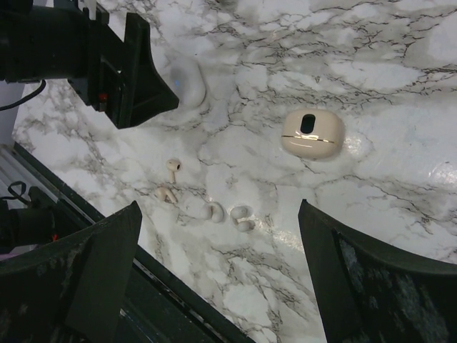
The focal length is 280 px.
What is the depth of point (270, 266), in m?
0.292
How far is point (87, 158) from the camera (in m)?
0.467
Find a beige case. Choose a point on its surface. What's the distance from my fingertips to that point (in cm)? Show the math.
Where the fingertips would meet: pixel (218, 210), depth: about 14.9 cm
Beige case: pixel (321, 139), depth: about 25.0 cm
Forward = object depth - fingertip depth = 25.0 - 14.9 = 10.1 cm
Right of the fingertips: about 8.8 cm
Down from the fingertips: about -4.9 cm
Straight-line distance = sqrt(forward^2 + right^2 + down^2) = sqrt(10.1^2 + 8.8^2 + (-4.9)^2) = 14.3 cm
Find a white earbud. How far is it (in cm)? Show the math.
Position in the image: (162, 193)
Edge pixels: (156, 192), (175, 196)
Apparent span = sqrt((175 - 156)^2 + (196 - 192)^2) = 19 px
Physical span: about 2.5 cm
Distance = focal length * physical span / apparent span = 280 * 2.5 / 19 = 36.8 cm
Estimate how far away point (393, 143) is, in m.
0.241
